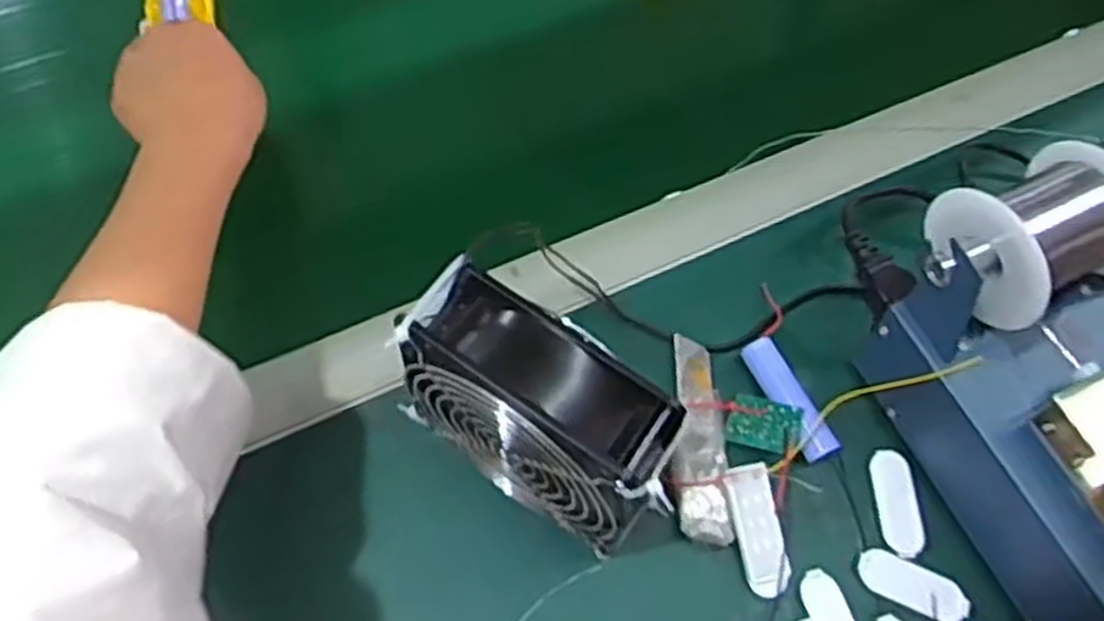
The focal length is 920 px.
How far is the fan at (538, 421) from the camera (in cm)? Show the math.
Endpoints: (407, 312), (670, 510)
Physical size ≈ 14.8 cm
Apparent size = sqrt((670 - 407)^2 + (510 - 312)^2) = 329 px
Depth = focal length * physical size / apparent size = 920 * 14.8 / 329 = 41.4 cm
